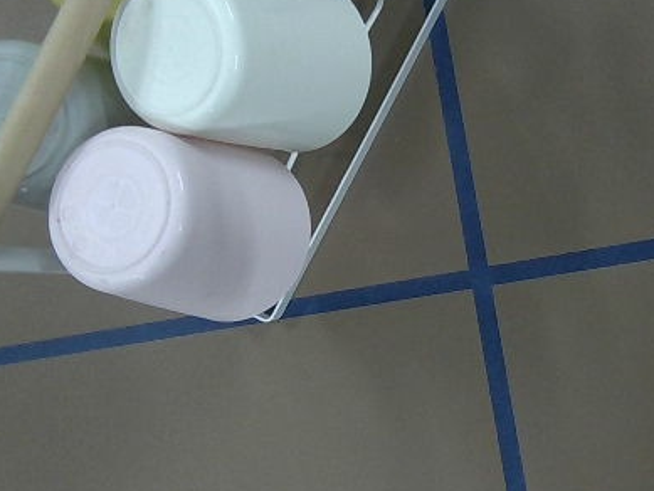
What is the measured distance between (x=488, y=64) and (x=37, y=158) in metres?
0.23

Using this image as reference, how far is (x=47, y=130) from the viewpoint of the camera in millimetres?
276

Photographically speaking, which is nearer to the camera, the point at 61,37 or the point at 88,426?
the point at 61,37

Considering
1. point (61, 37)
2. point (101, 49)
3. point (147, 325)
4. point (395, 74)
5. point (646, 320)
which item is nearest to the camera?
point (61, 37)

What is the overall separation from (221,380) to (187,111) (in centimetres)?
19.8

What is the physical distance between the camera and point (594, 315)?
1.258 feet

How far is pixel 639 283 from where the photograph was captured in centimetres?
37.8

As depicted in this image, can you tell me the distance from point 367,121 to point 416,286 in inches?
3.60

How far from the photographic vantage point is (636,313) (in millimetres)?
378

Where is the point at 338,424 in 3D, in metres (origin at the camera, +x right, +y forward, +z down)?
(0.006, 0.415, 0.094)

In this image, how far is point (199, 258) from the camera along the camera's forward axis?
0.28 m

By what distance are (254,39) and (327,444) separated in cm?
23.0

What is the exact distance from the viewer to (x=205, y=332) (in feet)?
1.43

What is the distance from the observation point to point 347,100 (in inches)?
12.46

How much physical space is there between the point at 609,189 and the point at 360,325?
146mm

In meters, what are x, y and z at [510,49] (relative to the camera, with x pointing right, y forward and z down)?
(0.095, 0.397, -0.102)

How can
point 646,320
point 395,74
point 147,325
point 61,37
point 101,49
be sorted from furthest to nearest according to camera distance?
point 147,325, point 395,74, point 646,320, point 101,49, point 61,37

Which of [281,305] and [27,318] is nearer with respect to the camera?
[281,305]

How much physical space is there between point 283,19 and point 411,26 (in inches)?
5.82

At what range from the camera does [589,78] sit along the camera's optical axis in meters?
0.39

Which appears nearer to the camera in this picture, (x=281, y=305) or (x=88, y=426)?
(x=281, y=305)

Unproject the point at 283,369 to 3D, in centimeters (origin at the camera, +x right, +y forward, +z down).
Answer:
(-2.3, 42.3, 6.6)

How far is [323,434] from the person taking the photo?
1.367 feet
